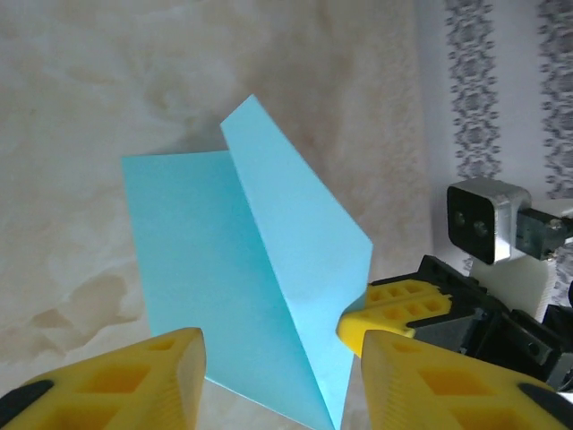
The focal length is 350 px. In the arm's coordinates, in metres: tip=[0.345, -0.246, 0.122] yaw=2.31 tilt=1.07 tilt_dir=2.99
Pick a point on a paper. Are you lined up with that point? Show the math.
Paper: pixel (215, 269)
Going straight down, the gripper lands at: (86, 312)
Offset right in the picture: about 0.064 m
Offset up in the picture: about 0.019 m
Picture right, in the arm's axes = (cos(yaw), sin(yaw)) = (cos(2.31), sin(2.31)) = (-0.674, 0.739)
Picture up, in the arm's axes = (-sin(yaw), cos(yaw)) = (-0.739, -0.674)
Move = offset right * picture right + offset up * picture up = 0.064 * (-0.674, 0.739) + 0.019 * (-0.739, -0.674) = (-0.057, 0.034) m
New position = tip + move = (0.345, -0.246) + (-0.057, 0.034) = (0.288, -0.212) m
Length of the move = sqrt((-0.057)^2 + 0.034^2) = 0.066 m
Lined up (within 0.02 m)? 0.066 >= 0.02, so no
